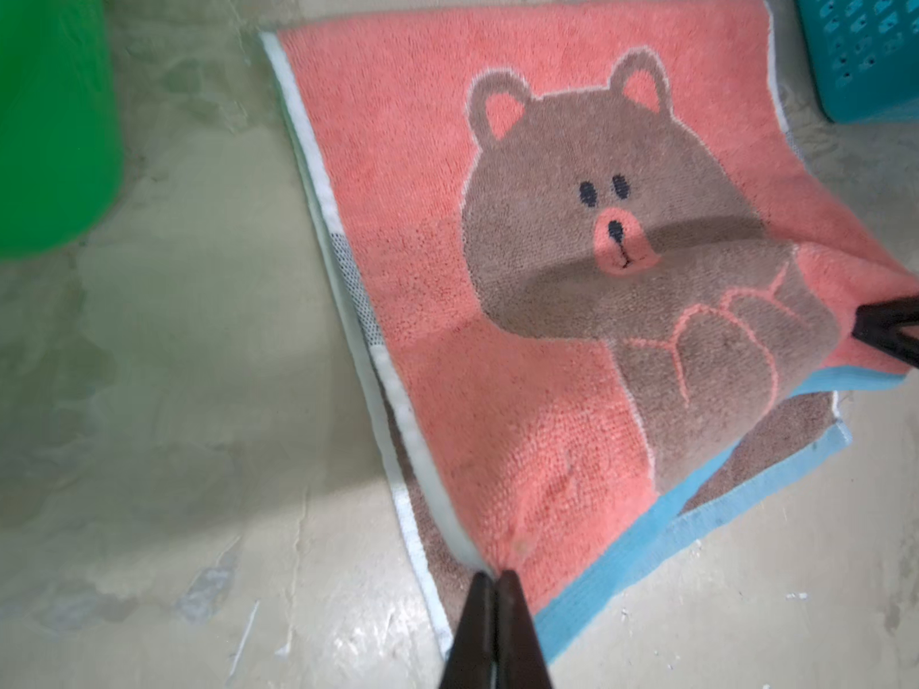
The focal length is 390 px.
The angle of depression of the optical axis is 78 degrees.
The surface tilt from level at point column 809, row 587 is 0 degrees.
